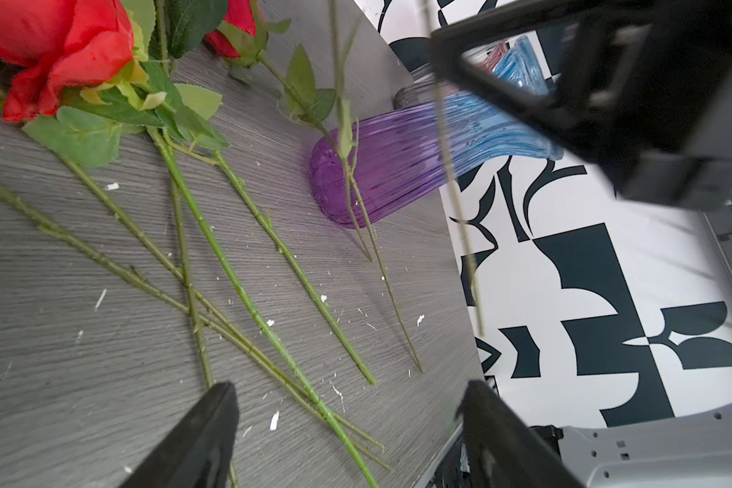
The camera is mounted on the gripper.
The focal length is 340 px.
If the robot visits the long green rose stem at (x=218, y=155) first and then the vase at (x=399, y=172), which way does it travel between them, left or right?
right
Moving the center of a region of interest from the vase at (x=399, y=172) over to the long green rose stem at (x=218, y=155), is the horizontal move to the left or right?
left
